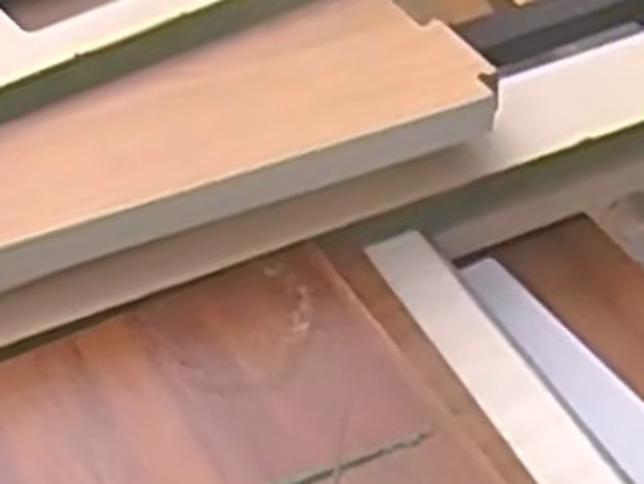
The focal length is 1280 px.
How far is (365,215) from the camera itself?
0.508 metres

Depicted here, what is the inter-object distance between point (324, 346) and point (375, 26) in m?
0.147

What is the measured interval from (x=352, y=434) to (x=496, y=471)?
0.049m

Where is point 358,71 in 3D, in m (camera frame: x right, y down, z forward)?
(0.014, -0.068, 0.519)

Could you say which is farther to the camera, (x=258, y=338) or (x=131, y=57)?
(x=131, y=57)

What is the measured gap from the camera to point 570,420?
1.504 feet

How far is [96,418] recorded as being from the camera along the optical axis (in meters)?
0.438

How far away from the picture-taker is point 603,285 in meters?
0.552

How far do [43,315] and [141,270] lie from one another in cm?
4.1

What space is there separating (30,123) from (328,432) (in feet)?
0.582

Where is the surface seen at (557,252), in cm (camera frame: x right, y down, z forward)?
(10.0, 0.5, 56.2)

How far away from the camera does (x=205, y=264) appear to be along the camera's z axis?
0.489 m

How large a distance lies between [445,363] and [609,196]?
1.002 m

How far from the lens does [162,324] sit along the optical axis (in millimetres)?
472

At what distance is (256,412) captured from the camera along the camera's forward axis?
441 millimetres

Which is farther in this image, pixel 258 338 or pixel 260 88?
pixel 260 88

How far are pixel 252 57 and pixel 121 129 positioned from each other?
0.212 ft

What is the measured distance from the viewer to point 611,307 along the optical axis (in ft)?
1.782

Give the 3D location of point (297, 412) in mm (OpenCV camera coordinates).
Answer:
(-8, 59, 441)

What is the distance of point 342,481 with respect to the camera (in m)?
0.422
